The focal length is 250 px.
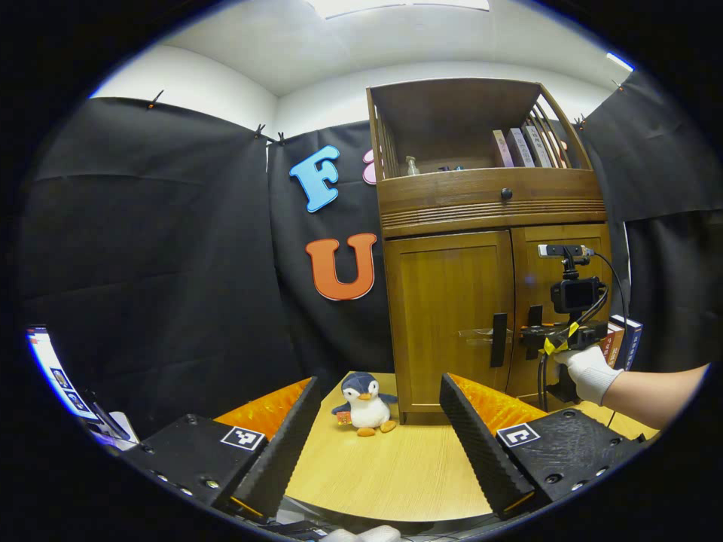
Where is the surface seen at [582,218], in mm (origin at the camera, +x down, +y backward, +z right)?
(-133, -343, 471)

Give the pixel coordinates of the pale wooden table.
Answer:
(394, 474)

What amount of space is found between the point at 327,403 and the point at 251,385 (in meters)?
0.325

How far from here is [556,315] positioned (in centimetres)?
39.1

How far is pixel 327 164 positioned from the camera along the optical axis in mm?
994

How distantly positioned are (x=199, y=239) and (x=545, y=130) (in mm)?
1228

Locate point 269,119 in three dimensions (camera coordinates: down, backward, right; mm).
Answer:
(-1105, -1183, -623)

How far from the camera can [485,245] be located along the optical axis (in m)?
0.434

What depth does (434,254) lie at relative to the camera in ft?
1.538

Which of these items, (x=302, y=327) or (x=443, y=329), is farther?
(x=302, y=327)

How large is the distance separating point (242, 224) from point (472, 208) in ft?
2.728

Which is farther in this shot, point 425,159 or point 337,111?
point 337,111

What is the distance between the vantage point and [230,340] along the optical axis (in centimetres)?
75.9

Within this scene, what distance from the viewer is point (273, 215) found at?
1026 mm

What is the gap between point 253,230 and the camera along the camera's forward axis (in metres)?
0.912

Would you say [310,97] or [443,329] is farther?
[310,97]

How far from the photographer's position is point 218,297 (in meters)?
0.755

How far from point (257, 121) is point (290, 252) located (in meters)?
1.004
